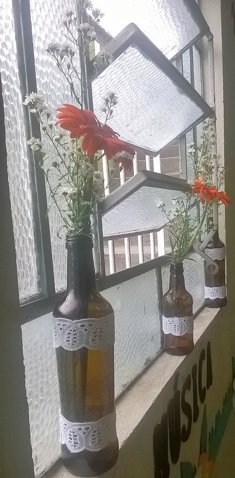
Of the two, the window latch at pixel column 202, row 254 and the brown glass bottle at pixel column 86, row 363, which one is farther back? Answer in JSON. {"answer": "window latch"}
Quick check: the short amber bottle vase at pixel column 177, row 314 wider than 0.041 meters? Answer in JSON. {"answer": true}
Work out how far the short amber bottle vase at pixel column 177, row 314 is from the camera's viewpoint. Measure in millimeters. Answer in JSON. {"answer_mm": 921}
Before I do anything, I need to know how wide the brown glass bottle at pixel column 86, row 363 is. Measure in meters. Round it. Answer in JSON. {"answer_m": 0.07}
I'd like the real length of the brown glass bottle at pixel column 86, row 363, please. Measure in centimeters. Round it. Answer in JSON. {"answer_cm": 29}
